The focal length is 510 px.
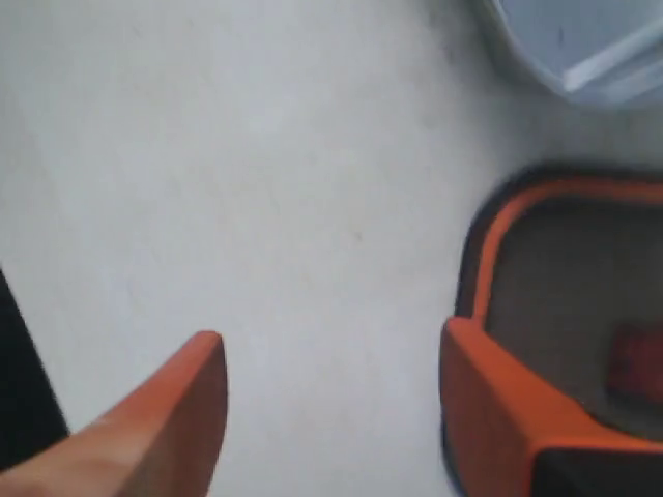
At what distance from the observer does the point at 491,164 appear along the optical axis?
225 millimetres

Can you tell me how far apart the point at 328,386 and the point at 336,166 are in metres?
0.105

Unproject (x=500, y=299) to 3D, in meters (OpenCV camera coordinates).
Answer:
(0.078, 0.033, 0.233)

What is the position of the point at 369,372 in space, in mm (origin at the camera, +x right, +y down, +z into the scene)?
(19, 69, 243)

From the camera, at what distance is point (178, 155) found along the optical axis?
0.239 meters

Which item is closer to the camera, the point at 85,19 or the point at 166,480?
the point at 166,480

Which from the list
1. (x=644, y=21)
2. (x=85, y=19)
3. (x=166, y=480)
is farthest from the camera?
(x=85, y=19)

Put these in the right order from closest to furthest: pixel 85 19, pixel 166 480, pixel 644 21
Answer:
pixel 166 480 → pixel 644 21 → pixel 85 19

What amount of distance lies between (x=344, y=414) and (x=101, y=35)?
8.24 inches

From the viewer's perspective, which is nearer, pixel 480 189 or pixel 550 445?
pixel 550 445

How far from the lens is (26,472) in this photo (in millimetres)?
66

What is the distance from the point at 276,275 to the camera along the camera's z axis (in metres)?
0.242

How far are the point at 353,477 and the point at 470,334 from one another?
17.1cm

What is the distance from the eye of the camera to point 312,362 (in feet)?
0.800

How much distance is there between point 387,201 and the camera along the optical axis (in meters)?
0.232

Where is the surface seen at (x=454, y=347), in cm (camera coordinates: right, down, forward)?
(2.5, 2.5, 10.4)

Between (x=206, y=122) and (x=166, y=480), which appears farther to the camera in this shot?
(x=206, y=122)

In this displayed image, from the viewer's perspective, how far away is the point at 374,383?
24.3cm

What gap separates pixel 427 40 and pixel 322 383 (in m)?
0.163

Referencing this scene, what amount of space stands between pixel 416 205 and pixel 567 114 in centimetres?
7.3

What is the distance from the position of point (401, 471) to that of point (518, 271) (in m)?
0.110

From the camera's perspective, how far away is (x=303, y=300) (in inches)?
9.52

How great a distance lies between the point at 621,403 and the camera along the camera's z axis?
0.233m
